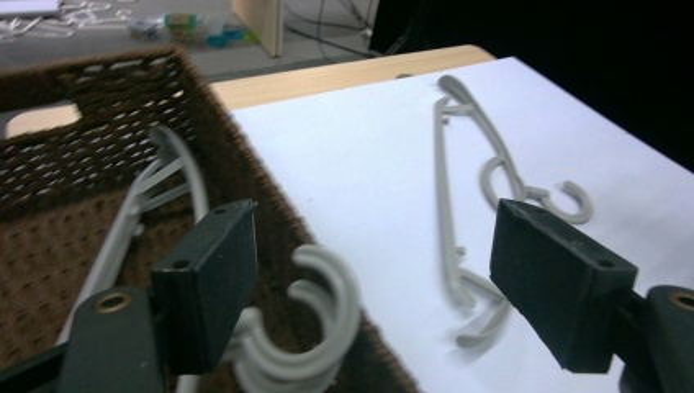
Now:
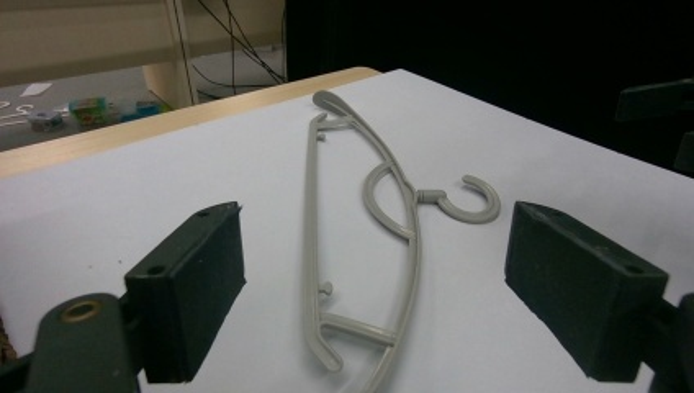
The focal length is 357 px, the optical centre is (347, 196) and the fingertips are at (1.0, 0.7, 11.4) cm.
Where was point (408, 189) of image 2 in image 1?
[518, 183]
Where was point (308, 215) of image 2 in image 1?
[440, 189]
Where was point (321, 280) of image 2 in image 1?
[456, 244]
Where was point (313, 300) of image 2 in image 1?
[450, 256]
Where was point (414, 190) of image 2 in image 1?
[524, 186]
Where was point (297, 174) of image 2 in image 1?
[428, 152]
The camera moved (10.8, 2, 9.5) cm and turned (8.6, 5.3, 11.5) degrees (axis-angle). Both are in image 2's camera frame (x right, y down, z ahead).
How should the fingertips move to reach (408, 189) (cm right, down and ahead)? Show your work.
In image 1: (518, 183)
Lens distortion: small
Without the rotation = (518, 183) rotated by (-8.6, -5.3, -11.5) degrees = (479, 206)
Parallax in x = 479 - 408 = 71 px
Pixels from centre = 479 - 347 = 132 px
Depth = (focal length * move right - pixels from centre * move ahead) / parallax = (357 * 10.8 - 132 * 9.5) / 71 = (3855.6 - 1254) / 71 = 2601.6 / 71 = 36.6 cm
Right of the camera = (x - centre x) * depth / focal length = (408 - 347) * 36.6 / 357 = 6.3 cm
Down from the camera = (y - centre y) * depth / focal length = (189 - 196) * 36.6 / 357 = -0.7 cm
Offset = (right, down, depth) - fingertips = (6.3, -0.7, 36.6) - (1.0, 0.7, 11.4) = (5.3, -1.4, 25.2) cm
Between the fingers? no
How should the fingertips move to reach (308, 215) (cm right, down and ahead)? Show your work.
In image 1: (440, 189)
Lens distortion: small
Without the rotation = (440, 189) rotated by (-8.6, -5.3, -11.5) degrees = (408, 227)
Parallax in x = 408 - 308 = 100 px
Pixels from centre = 408 - 347 = 61 px
Depth = (focal length * move right - pixels from centre * move ahead) / parallax = (357 * 10.8 - 61 * 9.5) / 100 = (3855.6 - 579.5) / 100 = 3276.1 / 100 = 32.8 cm
Right of the camera = (x - centre x) * depth / focal length = (308 - 347) * 32.8 / 357 = -3.6 cm
Down from the camera = (y - centre y) * depth / focal length = (215 - 196) * 32.8 / 357 = 1.7 cm
Offset = (right, down, depth) - fingertips = (-3.6, 1.7, 32.8) - (1.0, 0.7, 11.4) = (-4.6, 1.0, 21.4) cm
Between the fingers? no
